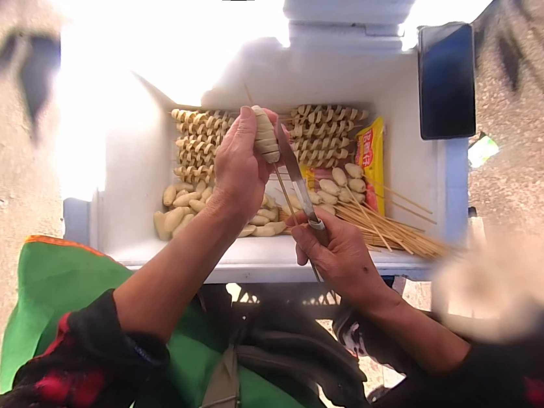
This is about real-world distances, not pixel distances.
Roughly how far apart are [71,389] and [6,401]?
41mm

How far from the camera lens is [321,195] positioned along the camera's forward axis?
21.77 inches

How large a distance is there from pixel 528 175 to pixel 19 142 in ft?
5.374

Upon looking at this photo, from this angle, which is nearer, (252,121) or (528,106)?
(252,121)

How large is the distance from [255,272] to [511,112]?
1149 mm

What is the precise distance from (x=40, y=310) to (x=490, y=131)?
1.300 meters

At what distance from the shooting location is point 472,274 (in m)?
0.847

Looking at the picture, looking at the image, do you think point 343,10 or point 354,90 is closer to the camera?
point 343,10

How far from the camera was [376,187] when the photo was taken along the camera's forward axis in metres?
0.492

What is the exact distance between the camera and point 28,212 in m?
0.667

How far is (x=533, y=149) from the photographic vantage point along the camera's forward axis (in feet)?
2.950

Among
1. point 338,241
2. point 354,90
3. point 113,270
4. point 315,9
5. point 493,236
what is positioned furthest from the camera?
point 493,236

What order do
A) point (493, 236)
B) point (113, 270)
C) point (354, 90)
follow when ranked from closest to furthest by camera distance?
point (113, 270), point (354, 90), point (493, 236)

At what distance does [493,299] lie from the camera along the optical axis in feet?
2.752

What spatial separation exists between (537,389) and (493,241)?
0.860m

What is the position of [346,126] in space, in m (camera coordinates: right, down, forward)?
(0.167, -0.173, 0.550)

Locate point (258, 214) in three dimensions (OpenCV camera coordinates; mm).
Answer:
(-33, 25, 589)

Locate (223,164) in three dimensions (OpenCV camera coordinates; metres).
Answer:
(-0.049, -0.040, 0.250)

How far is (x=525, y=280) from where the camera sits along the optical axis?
0.850 meters

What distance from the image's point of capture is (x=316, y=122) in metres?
0.549

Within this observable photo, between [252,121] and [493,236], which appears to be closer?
[252,121]

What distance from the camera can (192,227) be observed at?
24.2 cm

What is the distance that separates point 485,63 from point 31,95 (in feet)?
4.925
